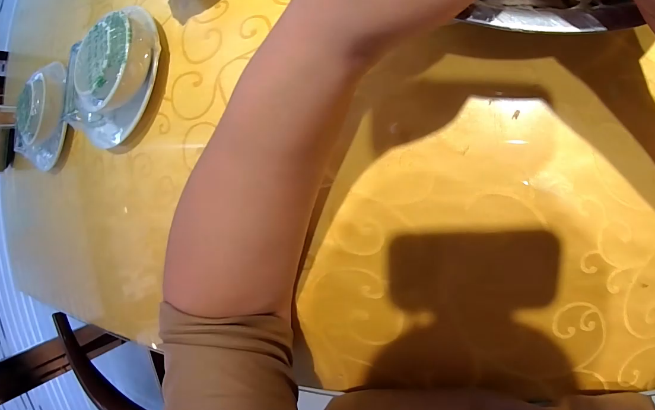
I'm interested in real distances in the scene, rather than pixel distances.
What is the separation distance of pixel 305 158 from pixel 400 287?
13.1 cm

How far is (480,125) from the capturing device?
0.21 meters

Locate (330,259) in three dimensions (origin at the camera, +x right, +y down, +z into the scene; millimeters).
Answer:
(2, 39, 266)

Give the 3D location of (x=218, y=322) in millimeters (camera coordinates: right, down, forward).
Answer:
(-69, 72, 213)

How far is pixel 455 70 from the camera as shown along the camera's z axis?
0.22 meters

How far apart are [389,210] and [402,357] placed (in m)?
0.11

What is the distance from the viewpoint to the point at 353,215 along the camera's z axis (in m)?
0.26

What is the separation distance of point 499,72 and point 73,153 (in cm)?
48.3

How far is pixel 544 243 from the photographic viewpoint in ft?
0.68

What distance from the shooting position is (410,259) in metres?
0.24

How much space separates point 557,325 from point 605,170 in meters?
0.11

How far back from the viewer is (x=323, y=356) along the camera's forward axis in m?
0.28

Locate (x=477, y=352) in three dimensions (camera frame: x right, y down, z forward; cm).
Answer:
(10.5, 10.6, 22.9)

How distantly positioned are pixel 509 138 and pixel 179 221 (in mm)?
207

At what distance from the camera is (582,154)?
0.19m

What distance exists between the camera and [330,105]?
141mm

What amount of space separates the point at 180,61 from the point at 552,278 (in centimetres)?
35.2

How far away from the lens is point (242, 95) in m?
0.15
